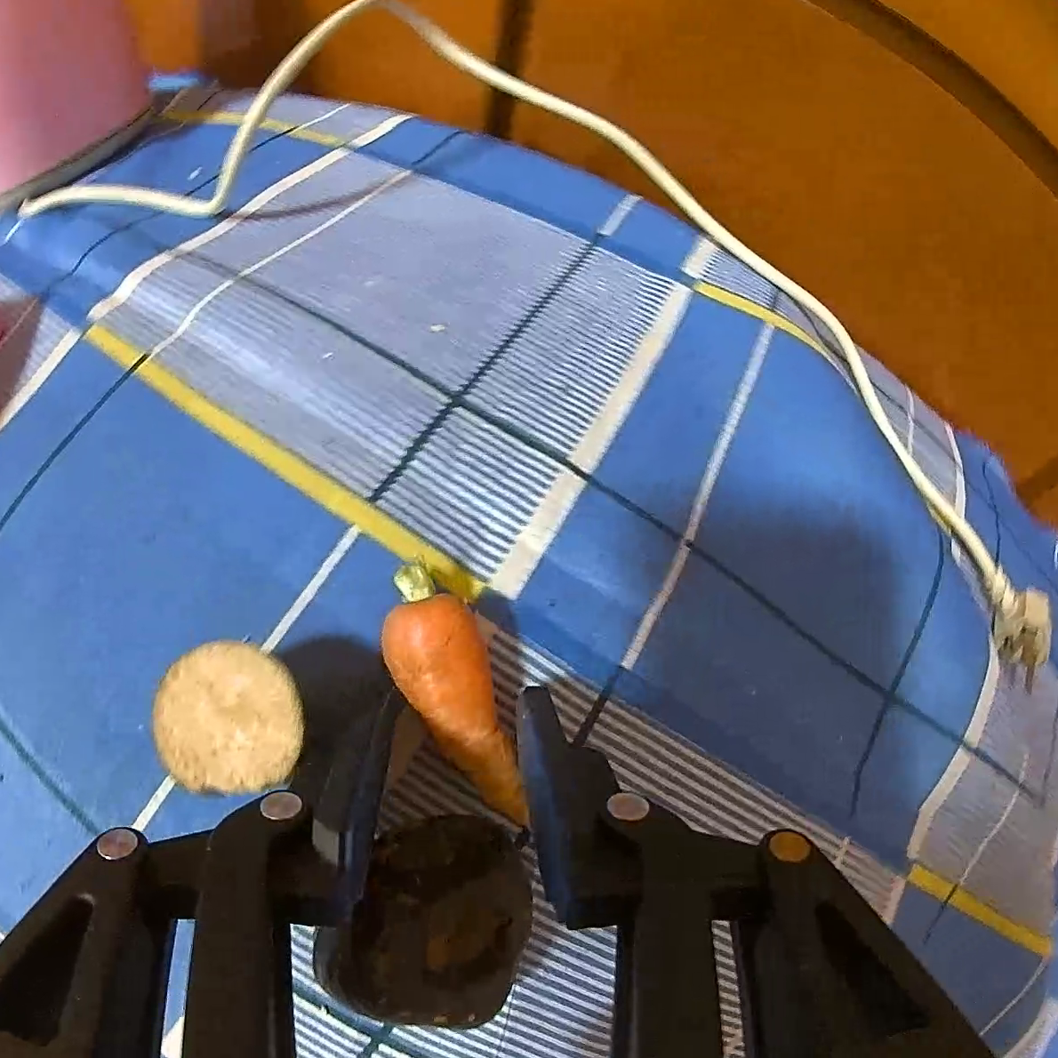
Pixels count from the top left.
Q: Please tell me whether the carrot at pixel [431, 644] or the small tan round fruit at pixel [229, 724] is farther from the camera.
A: the carrot
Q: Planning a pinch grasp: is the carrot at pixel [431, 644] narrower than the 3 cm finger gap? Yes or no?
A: yes
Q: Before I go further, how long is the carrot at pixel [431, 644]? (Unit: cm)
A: 6 cm
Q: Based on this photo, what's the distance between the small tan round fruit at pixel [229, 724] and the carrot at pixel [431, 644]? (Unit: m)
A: 0.05 m
